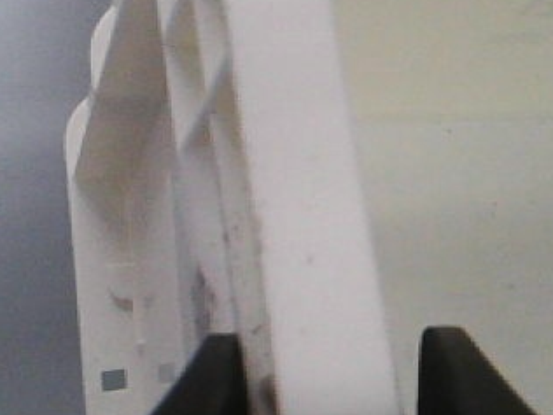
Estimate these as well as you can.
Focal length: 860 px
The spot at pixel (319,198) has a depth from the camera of 10.7 centimetres.
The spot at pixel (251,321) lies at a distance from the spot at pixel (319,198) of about 1.7 centimetres.
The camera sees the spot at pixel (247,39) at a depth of 11.2 centimetres.
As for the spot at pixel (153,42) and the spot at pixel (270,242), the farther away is the spot at pixel (153,42).
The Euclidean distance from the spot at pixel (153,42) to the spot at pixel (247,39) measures 11.2 centimetres.
